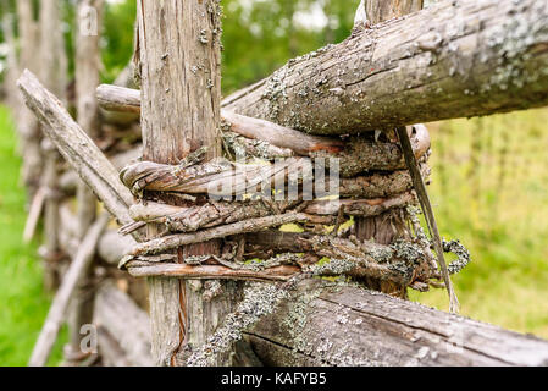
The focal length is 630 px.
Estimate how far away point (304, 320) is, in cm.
76.7
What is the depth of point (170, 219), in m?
0.743
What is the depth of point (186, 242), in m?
0.755
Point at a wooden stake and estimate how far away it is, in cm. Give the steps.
Location: (66, 293)
Endpoints: (33, 365), (103, 215)
Size in the image = √((103 - 33)² + (365 - 215)²) = 166 px
Actual size ≈ 40.0 cm
Distance = focal length × actual size / size in the image = 630 × 40.0 / 166 = 151.8 cm
